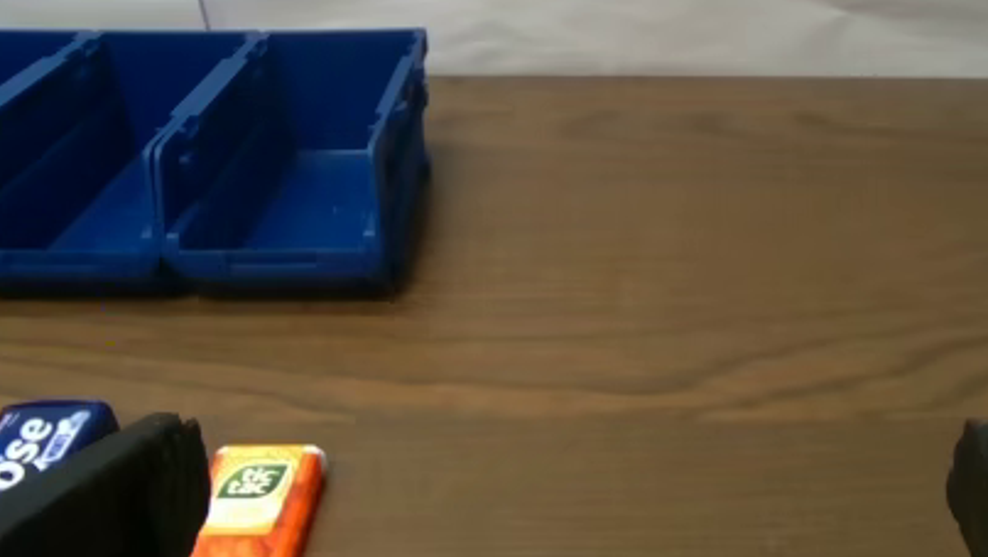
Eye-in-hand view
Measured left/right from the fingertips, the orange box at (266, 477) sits 4.5 in to the left.
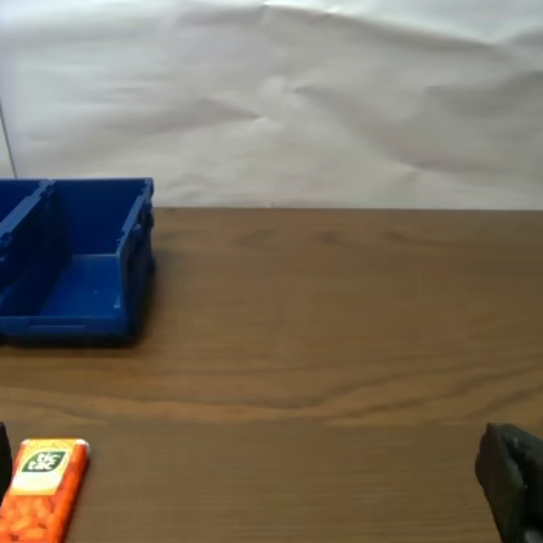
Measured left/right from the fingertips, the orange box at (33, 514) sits 4.3 in to the left.
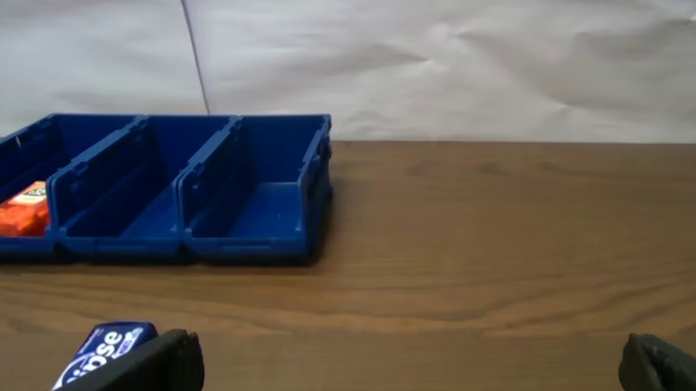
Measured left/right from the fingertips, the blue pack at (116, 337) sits 7.6 in to the left.
